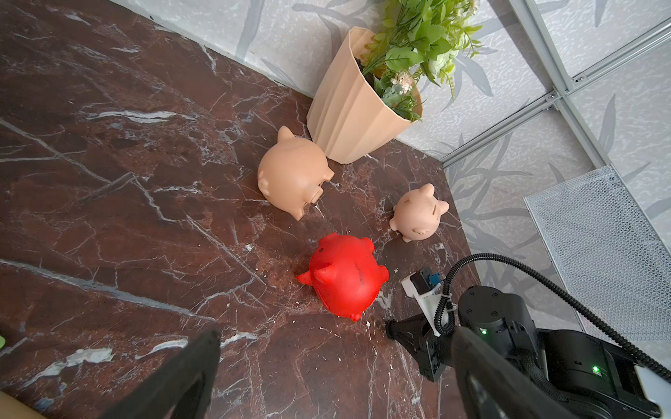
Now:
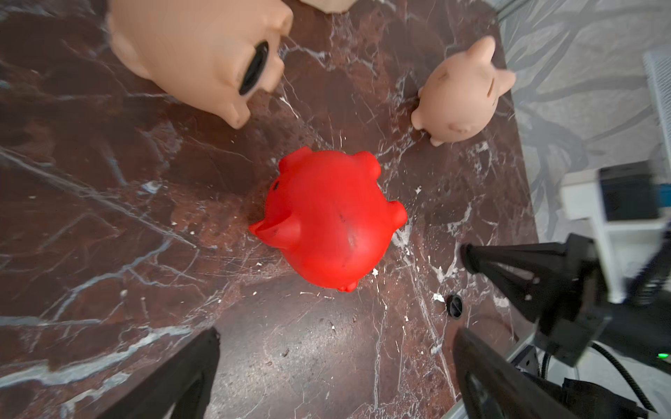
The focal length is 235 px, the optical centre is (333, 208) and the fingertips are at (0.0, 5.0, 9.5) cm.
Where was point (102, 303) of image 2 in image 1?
[217, 309]
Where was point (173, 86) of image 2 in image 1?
[277, 199]
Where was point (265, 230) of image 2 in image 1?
[317, 270]
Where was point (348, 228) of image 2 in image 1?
[360, 273]
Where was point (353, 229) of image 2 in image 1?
[362, 275]
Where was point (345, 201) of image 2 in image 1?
[358, 260]
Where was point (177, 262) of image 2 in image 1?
[255, 292]
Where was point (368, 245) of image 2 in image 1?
[369, 286]
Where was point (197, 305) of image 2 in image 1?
[262, 322]
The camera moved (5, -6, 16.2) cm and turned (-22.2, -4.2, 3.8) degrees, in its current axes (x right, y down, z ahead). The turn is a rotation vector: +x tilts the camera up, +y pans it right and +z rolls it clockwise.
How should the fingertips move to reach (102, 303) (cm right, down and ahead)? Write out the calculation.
Match in image 1: (217, 309)
Lens distortion: small
Corrected for the turn = (217, 309) rotated by (22.2, 4.2, -3.8) degrees = (250, 217)
Parallax in x = 250 - 102 = 148 px
Pixels from centre = 250 - 333 = -83 px
Depth = (focal length · move right - pixels from centre · move ahead) / parallax = (235 · 5 - (-83) · 16.2) / 148 = (1175 - (-1344.6)) / 148 = 2519.6 / 148 = 17.0 cm
Right of the camera ≈ -16.8 cm
Down from the camera ≈ 6.5 cm
Offset = (right, down, depth) - fingertips = (-16.8, 6.5, 17.0) - (0.0, 5.0, 9.5) = (-16.8, 1.5, 7.5) cm
Between the fingers? no
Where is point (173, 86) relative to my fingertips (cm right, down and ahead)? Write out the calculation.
Match in image 1: (277, 199)
Lens distortion: small
Corrected for the turn = (277, 199) rotated by (22.2, 4.2, -3.8) degrees = (287, 106)
Parallax in x = 287 - 173 = 114 px
Pixels from centre = 287 - 333 = -46 px
Depth = (focal length · move right - pixels from centre · move ahead) / parallax = (235 · 5 - (-46) · 16.2) / 114 = (1175 - (-745.2)) / 114 = 1920.2 / 114 = 16.8 cm
Right of the camera ≈ -11.5 cm
Down from the camera ≈ -8.2 cm
Offset = (right, down, depth) - fingertips = (-11.5, -8.2, 16.8) - (0.0, 5.0, 9.5) = (-11.5, -13.2, 7.3) cm
Between the fingers? no
